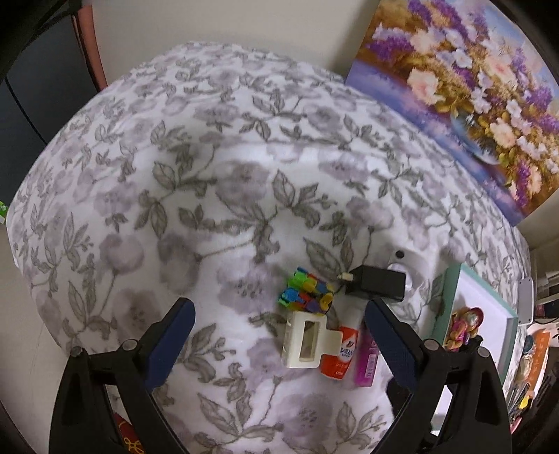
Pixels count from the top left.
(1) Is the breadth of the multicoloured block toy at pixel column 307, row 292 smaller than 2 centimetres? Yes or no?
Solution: No.
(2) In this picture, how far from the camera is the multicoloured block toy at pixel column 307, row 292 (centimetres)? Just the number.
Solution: 18.0
